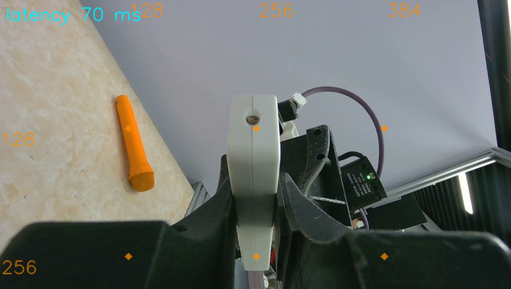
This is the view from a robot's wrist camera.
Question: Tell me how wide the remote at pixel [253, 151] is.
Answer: 0.019m

